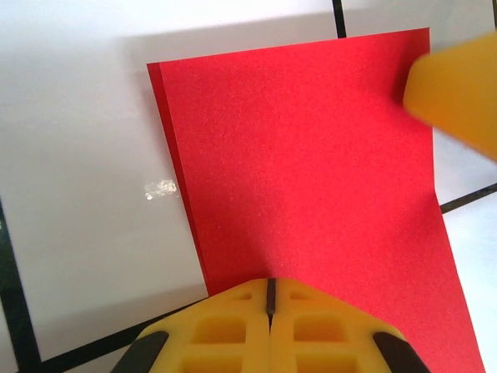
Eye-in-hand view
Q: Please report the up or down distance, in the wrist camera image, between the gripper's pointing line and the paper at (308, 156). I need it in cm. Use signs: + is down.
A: -3.4
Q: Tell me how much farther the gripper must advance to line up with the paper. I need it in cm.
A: 1.9
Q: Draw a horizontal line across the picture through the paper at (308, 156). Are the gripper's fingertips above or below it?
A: Below.
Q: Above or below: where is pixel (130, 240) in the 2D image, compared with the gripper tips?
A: Above.
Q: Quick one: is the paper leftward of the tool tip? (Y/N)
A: N.
